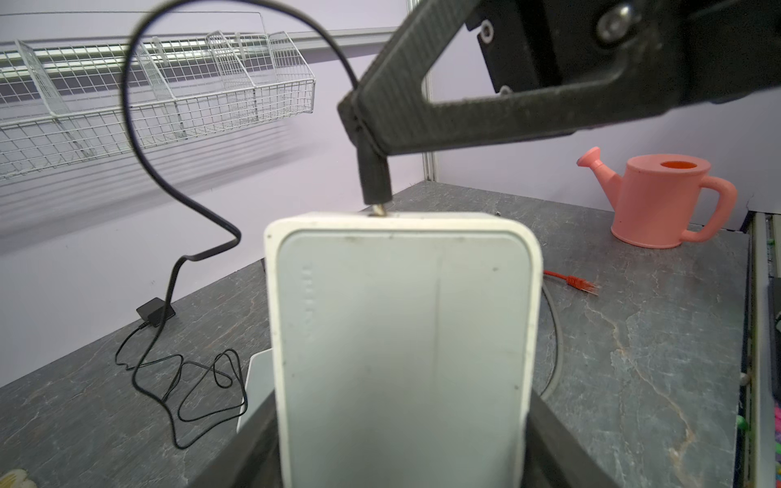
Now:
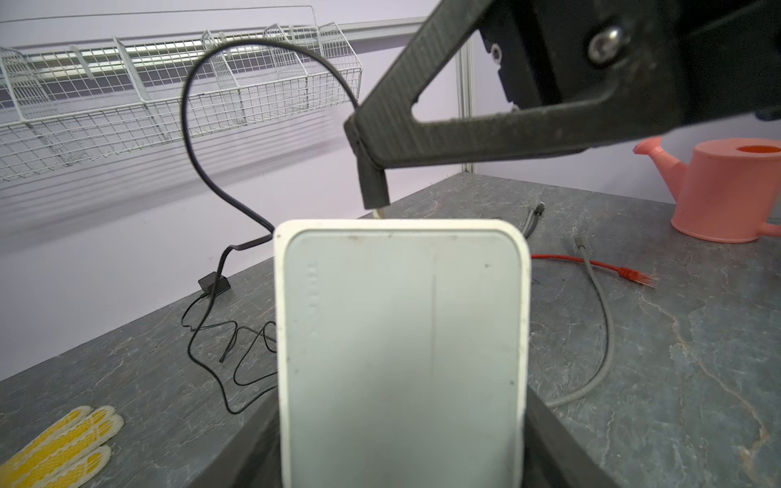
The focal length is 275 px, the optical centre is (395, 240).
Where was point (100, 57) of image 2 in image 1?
[3, 62]
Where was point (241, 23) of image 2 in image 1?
[178, 29]
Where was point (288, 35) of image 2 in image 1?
[234, 43]
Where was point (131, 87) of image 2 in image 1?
[38, 96]
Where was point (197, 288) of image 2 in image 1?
[135, 318]
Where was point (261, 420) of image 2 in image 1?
on the gripper
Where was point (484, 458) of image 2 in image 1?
moved
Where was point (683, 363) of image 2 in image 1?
[622, 369]
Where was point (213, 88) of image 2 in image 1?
[146, 98]
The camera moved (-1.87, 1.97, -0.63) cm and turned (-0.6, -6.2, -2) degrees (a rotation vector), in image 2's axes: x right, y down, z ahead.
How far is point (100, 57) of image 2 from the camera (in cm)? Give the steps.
Match in image 1: (3, 62)
Lens distortion: small, but non-square pixels can throw off triangulation
Estimated depth ≈ 41.0 cm
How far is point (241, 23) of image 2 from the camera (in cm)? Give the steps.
Match in image 1: (178, 29)
Lens distortion: small, but non-square pixels can throw off triangulation
Estimated depth ≈ 49.7 cm
